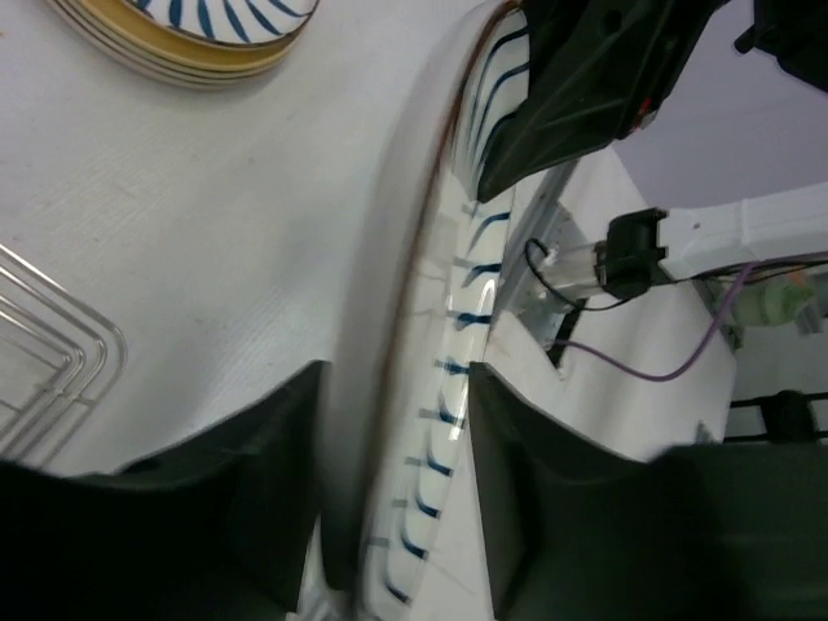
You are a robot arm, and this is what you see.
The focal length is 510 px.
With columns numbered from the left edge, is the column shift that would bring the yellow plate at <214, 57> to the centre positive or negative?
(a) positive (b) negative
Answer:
a
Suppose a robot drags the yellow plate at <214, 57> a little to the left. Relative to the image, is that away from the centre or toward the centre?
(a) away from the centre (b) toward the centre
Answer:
a
